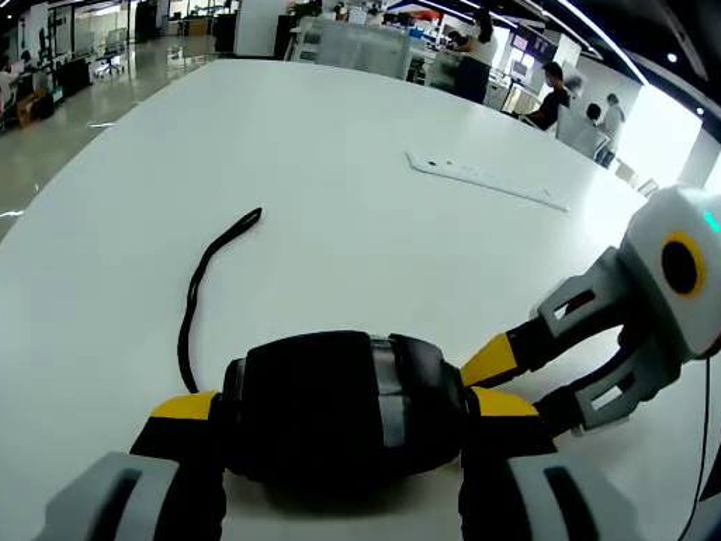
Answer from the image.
### the depth at the black tape measure at column 326, row 373?
7 centimetres

### how far is it point column 367, row 52 to point column 460, row 312
150 centimetres

### Point column 367, row 52 closer than point column 460, row 312? Write 1 for yes and 0 for no.
0

### Is the camera closer to point column 605, row 236 than to point column 280, row 44? Write 1 for yes and 0 for no.
1

### Where along the depth axis is point column 214, row 333, counting from the camera?
16 centimetres

### What's nearer the camera in this picture, point column 427, row 21 or point column 174, row 183?
point column 174, row 183

### Estimate the true distance between the black tape measure at column 326, row 373 and point column 214, row 333.
11 centimetres

